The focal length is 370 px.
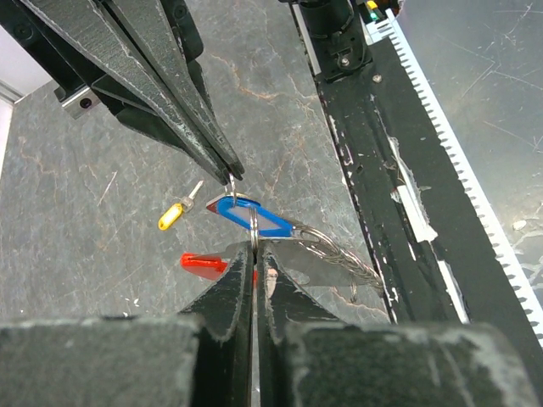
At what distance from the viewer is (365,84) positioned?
0.495 meters

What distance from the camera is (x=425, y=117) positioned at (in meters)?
0.443

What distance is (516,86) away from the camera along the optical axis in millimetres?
417

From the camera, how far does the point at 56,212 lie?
66.1 cm

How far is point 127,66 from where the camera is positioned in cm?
13.3

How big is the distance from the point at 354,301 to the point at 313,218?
0.362 feet

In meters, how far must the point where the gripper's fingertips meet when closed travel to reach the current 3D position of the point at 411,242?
0.299

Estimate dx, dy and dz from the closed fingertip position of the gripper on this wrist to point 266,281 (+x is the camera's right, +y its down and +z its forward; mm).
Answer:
(5, 3, -45)

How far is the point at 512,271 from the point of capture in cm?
35.5

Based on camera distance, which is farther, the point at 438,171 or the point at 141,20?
the point at 438,171

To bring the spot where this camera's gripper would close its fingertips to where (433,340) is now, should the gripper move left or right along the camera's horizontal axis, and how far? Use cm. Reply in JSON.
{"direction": "right", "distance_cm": 2.1}

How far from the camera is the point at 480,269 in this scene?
1.198 ft

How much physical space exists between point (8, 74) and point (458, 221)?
1.005 meters

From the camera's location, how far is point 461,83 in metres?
0.443

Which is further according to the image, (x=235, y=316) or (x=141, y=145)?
(x=141, y=145)

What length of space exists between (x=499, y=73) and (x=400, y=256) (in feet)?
0.800

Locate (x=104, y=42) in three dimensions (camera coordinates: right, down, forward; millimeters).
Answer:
(-60, -58, 130)

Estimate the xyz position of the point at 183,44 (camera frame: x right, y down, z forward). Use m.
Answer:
(-0.044, -0.080, 0.183)

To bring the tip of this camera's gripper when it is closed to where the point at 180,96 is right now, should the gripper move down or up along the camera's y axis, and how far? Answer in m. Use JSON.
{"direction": "up", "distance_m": 0.060}

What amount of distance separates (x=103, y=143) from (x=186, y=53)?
1.851 feet

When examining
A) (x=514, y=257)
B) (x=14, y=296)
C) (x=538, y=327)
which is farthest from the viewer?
(x=14, y=296)

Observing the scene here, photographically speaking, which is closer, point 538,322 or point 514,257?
point 538,322

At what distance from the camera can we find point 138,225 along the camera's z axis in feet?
1.859

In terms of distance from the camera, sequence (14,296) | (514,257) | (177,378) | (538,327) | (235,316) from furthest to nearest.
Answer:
1. (14,296)
2. (514,257)
3. (538,327)
4. (235,316)
5. (177,378)

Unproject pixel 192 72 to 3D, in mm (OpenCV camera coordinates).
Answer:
(-40, -67, 185)

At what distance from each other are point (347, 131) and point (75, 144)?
0.541m

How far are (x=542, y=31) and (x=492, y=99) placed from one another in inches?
3.91
